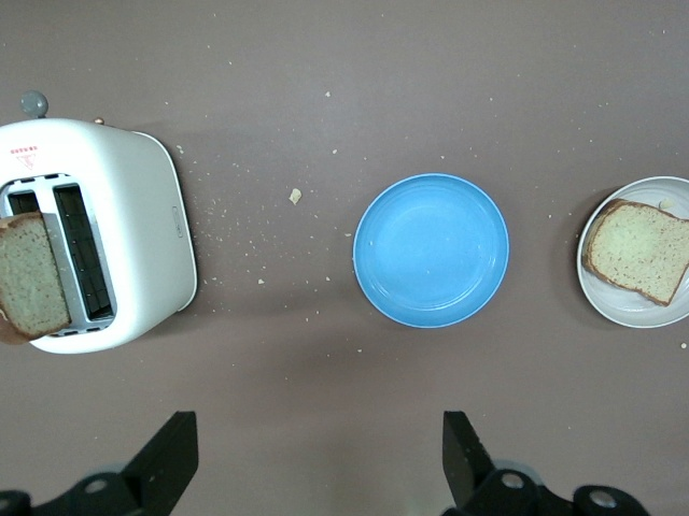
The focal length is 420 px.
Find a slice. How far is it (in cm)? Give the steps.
Location: (34, 311)
Opposite edges: (35, 212), (35, 339)
Span in pixels = 339 - 212 = 127 px
True span ≈ 11.5 cm
Depth = focal length * true span / span in pixels = 420 * 11.5 / 127 = 38.0 cm
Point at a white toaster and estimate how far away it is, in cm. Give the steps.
Location: (101, 182)
Opposite edges: (71, 119), (121, 343)
Span in pixels = sqrt((121 - 71)^2 + (343 - 119)^2) = 230 px
True span ≈ 21.2 cm
Depth = focal length * true span / span in pixels = 420 * 21.2 / 230 = 38.7 cm
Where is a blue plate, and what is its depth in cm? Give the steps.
Location: (432, 242)
Opposite edges: (353, 250), (508, 250)
Span in pixels = 508 - 353 = 155 px
True span ≈ 19.8 cm
Depth = focal length * true span / span in pixels = 420 * 19.8 / 155 = 53.7 cm
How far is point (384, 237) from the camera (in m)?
0.542
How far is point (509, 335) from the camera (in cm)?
57.6
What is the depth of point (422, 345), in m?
0.577
